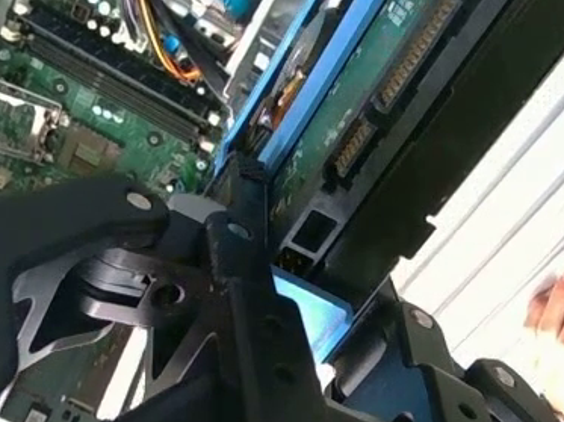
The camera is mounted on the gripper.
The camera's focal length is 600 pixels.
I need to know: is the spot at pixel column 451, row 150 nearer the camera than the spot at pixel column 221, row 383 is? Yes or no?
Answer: no
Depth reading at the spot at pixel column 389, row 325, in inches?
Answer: 4.9
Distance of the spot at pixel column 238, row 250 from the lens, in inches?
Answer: 4.5
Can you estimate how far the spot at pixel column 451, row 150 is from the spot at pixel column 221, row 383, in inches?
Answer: 2.5
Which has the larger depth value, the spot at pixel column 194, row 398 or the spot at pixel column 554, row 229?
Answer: spot at pixel column 554, row 229
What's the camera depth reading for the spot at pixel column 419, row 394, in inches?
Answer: 3.8
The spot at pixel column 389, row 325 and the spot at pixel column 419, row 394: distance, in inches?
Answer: 1.1
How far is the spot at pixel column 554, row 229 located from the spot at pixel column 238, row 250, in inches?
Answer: 16.8
